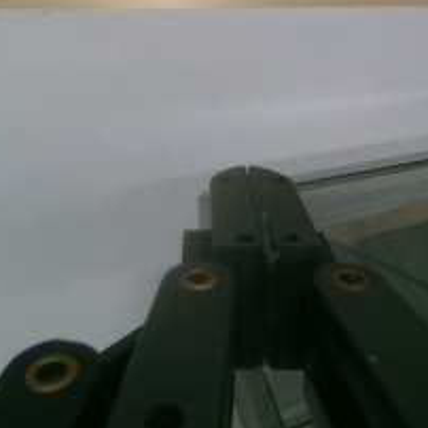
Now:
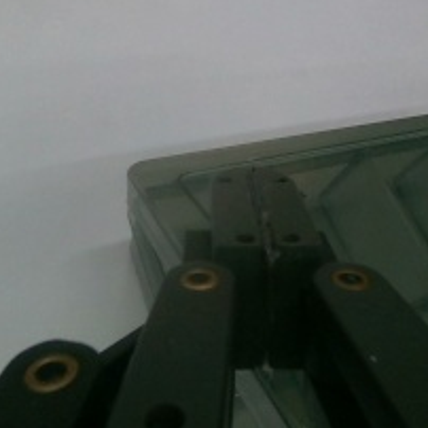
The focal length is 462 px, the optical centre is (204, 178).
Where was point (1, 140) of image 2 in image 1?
[56, 162]
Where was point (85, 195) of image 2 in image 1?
[137, 218]
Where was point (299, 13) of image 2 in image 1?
[346, 35]
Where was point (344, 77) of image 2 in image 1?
[393, 99]
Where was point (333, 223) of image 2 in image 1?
[391, 251]
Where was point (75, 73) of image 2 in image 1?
[126, 95]
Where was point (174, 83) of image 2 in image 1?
[223, 106]
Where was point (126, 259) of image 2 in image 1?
hidden
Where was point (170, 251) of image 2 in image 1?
hidden
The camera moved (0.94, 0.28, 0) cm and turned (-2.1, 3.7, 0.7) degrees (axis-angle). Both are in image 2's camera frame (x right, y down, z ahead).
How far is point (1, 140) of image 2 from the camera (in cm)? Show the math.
Match in image 1: (56, 162)
Lens distortion: small
With the camera's turn undone = (56, 162) rotated by (2.1, -3.7, -0.7) degrees = (22, 146)
Parallax in x = 22 - 1 = 21 px
Pixels from centre = 22 - 204 = -182 px
Depth = (focal length * move right - pixels from centre * move ahead) / parallax = (462 * 0.94 - (-182) * 0) / 21 = (434.28 - 0) / 21 = 434.28 / 21 = 20.7 cm
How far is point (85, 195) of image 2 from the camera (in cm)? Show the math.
Match in image 1: (137, 218)
Lens distortion: small
With the camera's turn undone = (137, 218) rotated by (2.1, -3.7, -0.7) degrees = (107, 202)
Parallax in x = 107 - 85 = 22 px
Pixels from centre = 107 - 204 = -97 px
Depth = (focal length * move right - pixels from centre * move ahead) / parallax = (462 * 0.94 - (-97) * 0) / 22 = (434.28 - 0) / 22 = 434.28 / 22 = 19.7 cm
